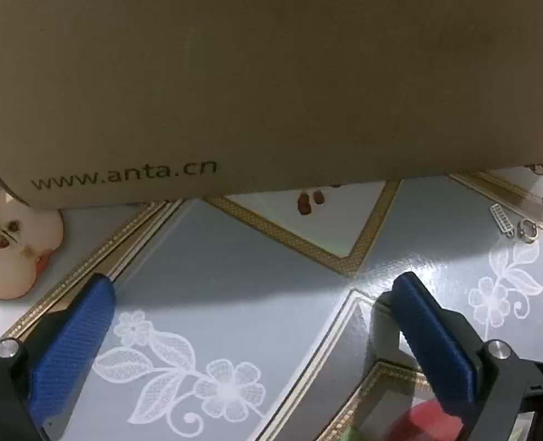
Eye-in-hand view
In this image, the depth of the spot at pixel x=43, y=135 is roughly 8.7 centimetres.
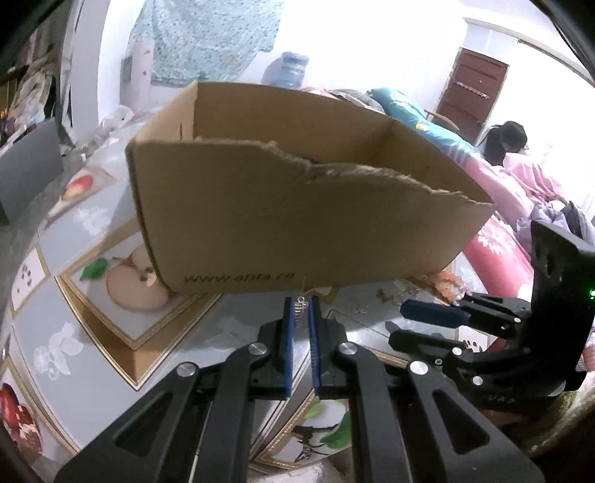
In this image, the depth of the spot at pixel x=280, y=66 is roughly 154.3 centimetres.
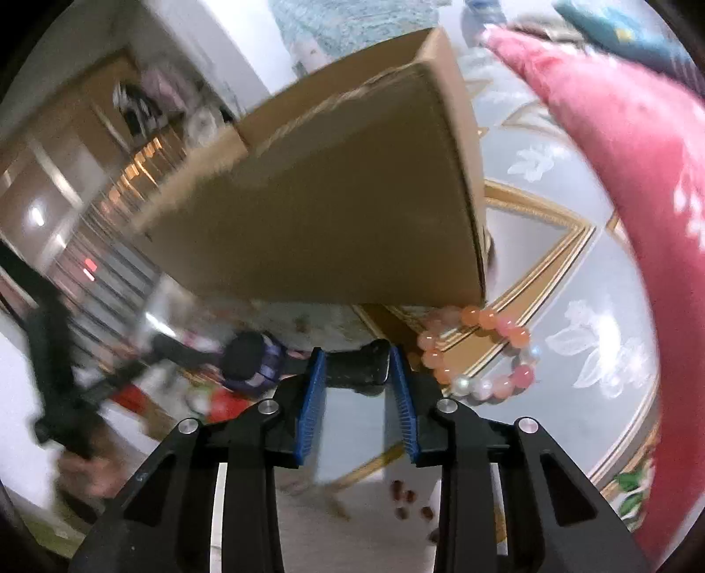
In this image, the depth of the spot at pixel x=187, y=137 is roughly 165.5 centimetres.
